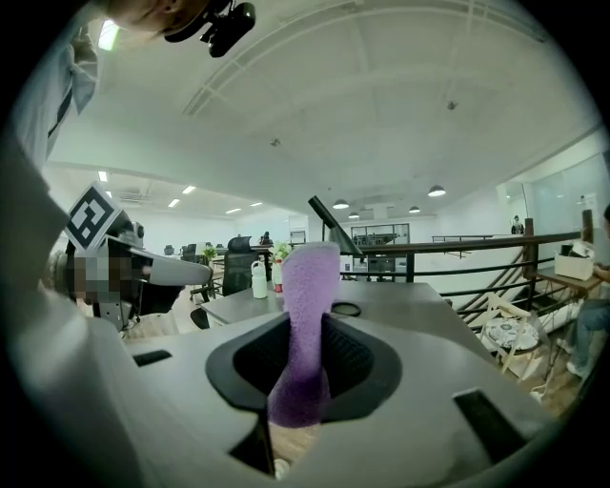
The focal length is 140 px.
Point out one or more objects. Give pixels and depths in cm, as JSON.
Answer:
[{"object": "cloth", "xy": [307, 325], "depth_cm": 9.3}]

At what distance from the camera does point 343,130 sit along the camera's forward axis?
2.634 metres

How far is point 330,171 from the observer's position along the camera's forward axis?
13.317 feet

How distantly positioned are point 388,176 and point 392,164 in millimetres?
623

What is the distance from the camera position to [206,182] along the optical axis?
2268 mm

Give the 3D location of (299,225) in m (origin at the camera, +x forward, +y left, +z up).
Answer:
(6.059, 0.320, 0.681)

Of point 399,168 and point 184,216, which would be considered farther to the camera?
point 184,216

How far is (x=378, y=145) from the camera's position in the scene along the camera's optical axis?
2.962 m

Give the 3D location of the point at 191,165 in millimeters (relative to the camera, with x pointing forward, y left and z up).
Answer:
(1929, 2018, 1324)

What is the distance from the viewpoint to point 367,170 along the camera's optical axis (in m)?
3.944

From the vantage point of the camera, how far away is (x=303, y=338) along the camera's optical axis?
0.305ft

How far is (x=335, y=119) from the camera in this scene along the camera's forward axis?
2.383m

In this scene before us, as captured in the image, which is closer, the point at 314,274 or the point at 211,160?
the point at 314,274

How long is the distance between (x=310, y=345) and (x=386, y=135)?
4.015m

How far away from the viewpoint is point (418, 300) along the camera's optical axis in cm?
59.4

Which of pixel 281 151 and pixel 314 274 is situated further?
pixel 281 151

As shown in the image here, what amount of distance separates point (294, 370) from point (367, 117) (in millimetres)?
3622

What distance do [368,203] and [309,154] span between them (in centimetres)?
364.0
